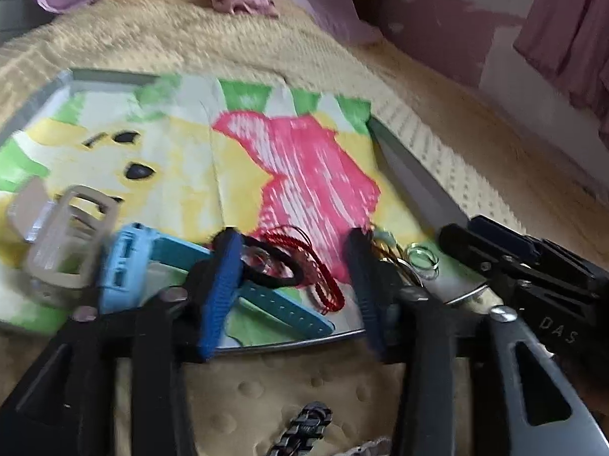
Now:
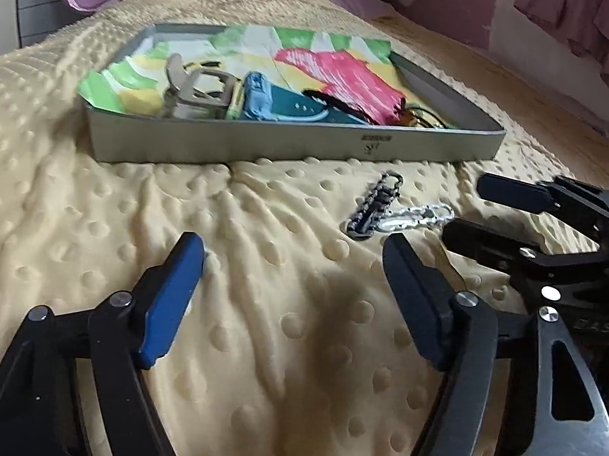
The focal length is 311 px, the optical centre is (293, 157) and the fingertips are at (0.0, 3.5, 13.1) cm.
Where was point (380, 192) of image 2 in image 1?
[295, 435]
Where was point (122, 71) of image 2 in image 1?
[3, 163]
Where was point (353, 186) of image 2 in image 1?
[259, 421]
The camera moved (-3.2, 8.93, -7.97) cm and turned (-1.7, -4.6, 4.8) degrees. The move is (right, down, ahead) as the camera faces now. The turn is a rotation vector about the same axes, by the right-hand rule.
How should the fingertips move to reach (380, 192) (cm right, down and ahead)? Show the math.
Match in image 1: (295, 435)
Lens distortion: too large to triangulate
Estimated depth: about 17.2 cm
Right of the camera: about 5.0 cm
Down from the camera: about 2.0 cm
Offset = (right, down, depth) - fingertips = (5.0, 2.0, 17.2) - (0.0, 3.5, 13.1) = (5.0, -1.5, 4.1) cm
If I closed now, would that point be between the fingertips? no
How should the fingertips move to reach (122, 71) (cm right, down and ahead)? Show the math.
Match in image 1: (3, 163)
Lens distortion: too large to triangulate
Estimated depth: about 23.0 cm
Right of the camera: about -14.6 cm
Down from the camera: about -7.4 cm
Offset = (right, down, depth) - fingertips = (-14.6, -7.4, 23.0) - (0.0, 3.5, 13.1) = (-14.6, -10.9, 9.9) cm
If I closed now, would that point be between the fingertips? no
